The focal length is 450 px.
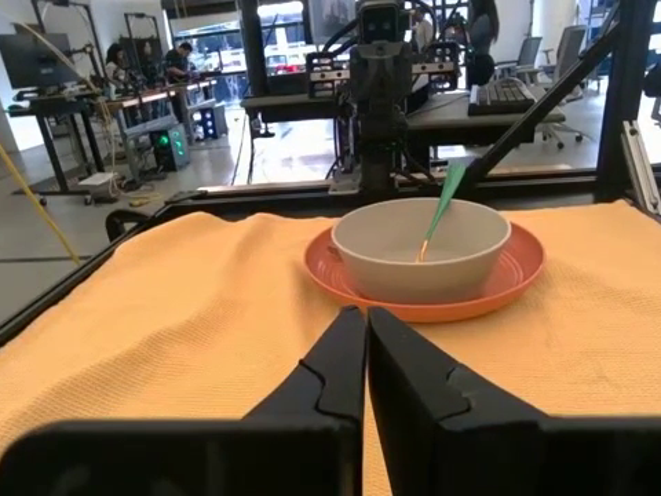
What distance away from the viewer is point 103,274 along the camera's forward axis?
0.56 m

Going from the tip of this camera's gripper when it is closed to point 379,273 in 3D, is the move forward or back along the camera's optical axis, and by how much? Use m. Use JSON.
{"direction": "forward", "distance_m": 0.282}

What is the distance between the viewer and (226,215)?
78.1cm

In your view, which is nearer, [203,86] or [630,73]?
[630,73]

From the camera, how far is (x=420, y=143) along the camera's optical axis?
1.12 meters

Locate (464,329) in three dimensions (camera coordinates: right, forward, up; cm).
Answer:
(11.6, 38.7, -7.1)

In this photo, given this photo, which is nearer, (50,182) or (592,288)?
(592,288)

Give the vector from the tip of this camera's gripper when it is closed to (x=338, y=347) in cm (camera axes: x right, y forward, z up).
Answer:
(-0.8, -2.9, 0.2)

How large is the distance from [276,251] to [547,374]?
361mm

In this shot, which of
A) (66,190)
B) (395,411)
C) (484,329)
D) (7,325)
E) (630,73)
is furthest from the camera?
(66,190)

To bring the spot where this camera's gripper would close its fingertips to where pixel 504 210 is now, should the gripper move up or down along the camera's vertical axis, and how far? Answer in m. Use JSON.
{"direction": "up", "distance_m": 0.077}

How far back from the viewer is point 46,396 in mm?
325

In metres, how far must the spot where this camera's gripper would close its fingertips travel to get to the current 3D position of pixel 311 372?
0.04

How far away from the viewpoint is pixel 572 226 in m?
0.57

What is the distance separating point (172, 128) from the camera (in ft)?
16.50

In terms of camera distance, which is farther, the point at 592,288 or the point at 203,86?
the point at 203,86

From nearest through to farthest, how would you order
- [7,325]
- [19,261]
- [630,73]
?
[7,325]
[630,73]
[19,261]

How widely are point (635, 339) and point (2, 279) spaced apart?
344.5 centimetres

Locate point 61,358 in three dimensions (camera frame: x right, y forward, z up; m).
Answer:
(-0.247, 0.401, -0.101)

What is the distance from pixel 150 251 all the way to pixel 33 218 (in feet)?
13.74

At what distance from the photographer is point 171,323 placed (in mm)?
416

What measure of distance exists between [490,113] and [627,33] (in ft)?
1.43

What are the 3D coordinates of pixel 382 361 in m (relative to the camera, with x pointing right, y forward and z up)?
(0.010, 0.084, -0.022)

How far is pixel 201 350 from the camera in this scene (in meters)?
0.39

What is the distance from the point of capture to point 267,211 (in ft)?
2.57

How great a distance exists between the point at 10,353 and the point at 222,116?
568.0 cm

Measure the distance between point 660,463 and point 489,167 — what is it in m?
0.75
